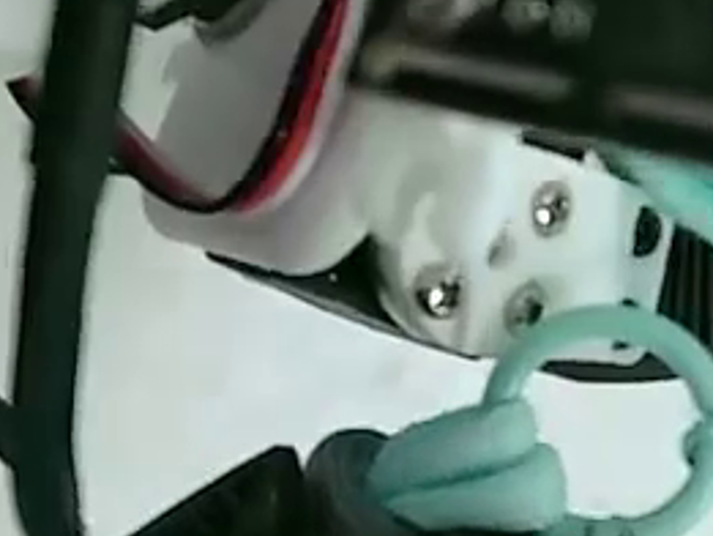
Query: Find the depth of point 102,269. Use cm. Roughly is fine. Don't use digits.
Result: Twenty-nine centimetres.
Query: does point 129,430 exceed 70 centimetres in distance from the camera
Result: No.
Query: Which one is deeper in the image, point 214,529 or point 659,419?
Result: Point 659,419.
Query: Please determine how far apart point 659,419 and point 217,526 are. Use cm. Roughly is fine. Don't use digits.
Result: Twenty-three centimetres.
